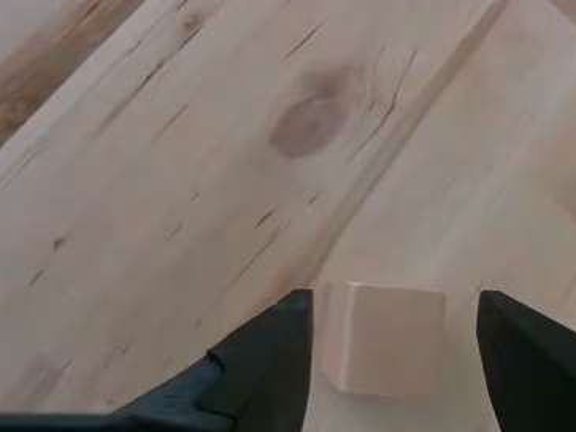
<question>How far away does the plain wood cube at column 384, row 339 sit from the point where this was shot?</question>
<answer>14.3 centimeters, roughly.</answer>
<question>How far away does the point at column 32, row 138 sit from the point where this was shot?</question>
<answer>16.3 centimeters, roughly.</answer>
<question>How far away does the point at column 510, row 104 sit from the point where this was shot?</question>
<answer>18.2 centimeters, roughly.</answer>
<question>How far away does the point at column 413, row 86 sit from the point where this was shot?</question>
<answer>17.9 centimeters, roughly.</answer>
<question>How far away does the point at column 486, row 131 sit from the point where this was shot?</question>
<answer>18.0 centimeters, roughly.</answer>
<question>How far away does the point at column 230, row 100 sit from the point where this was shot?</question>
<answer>17.1 centimeters, roughly.</answer>
